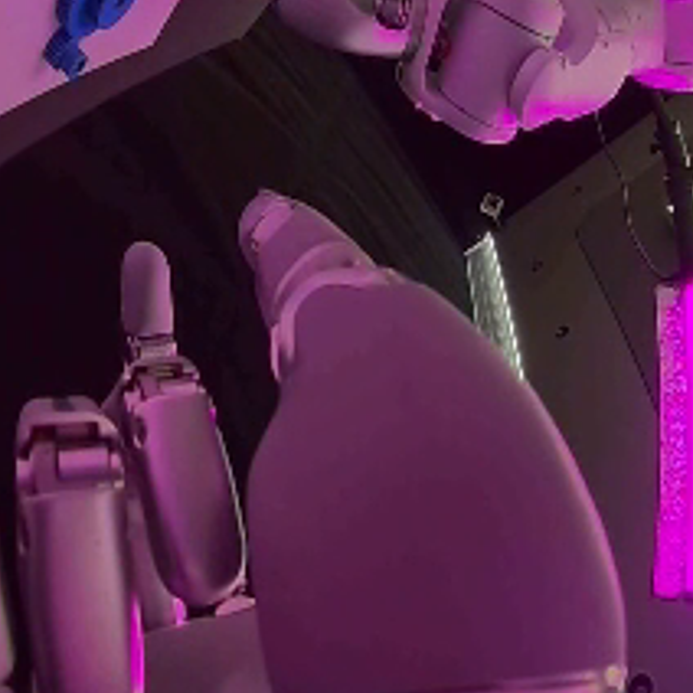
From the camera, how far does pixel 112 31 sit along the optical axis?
0.258 m

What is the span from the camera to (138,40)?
1.037 ft

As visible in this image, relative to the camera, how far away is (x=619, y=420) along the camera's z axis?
1.561 meters

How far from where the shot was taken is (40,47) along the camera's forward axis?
0.188 m

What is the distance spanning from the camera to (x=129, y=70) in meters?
0.379
